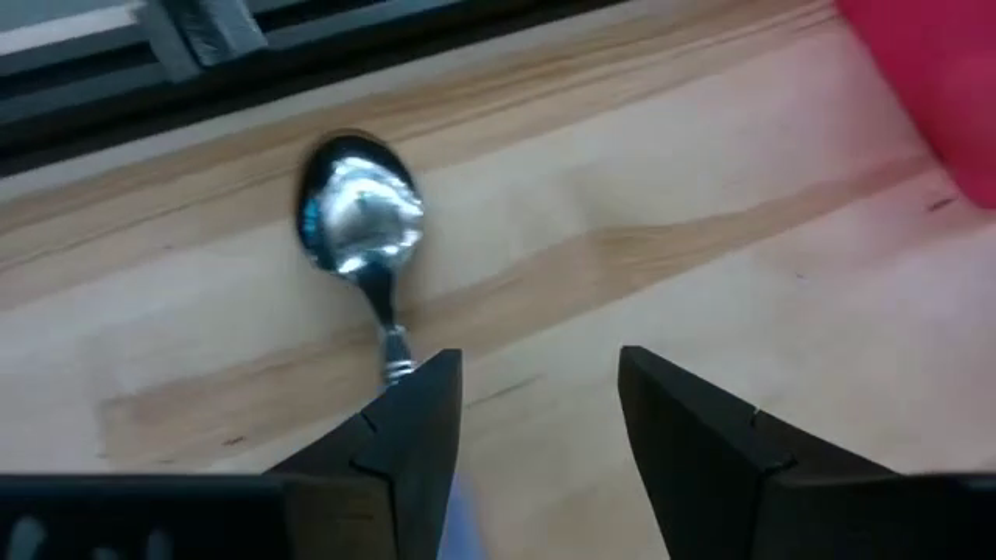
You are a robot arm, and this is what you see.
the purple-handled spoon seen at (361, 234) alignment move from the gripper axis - left: 48 millimetres and up: 21 millimetres
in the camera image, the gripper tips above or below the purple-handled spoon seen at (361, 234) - below
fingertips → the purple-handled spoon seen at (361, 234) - 65 millimetres
